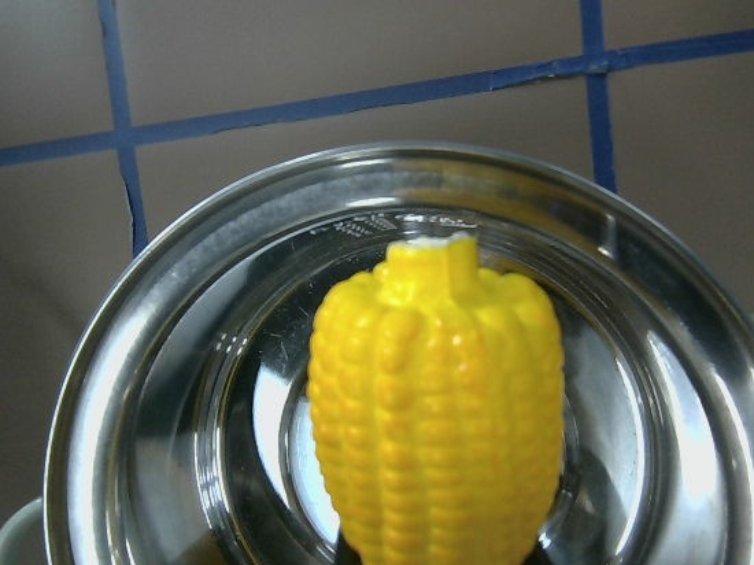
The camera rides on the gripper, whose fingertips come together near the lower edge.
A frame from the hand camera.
the corn at x=436, y=379 fingertip range: 6.2 centimeters
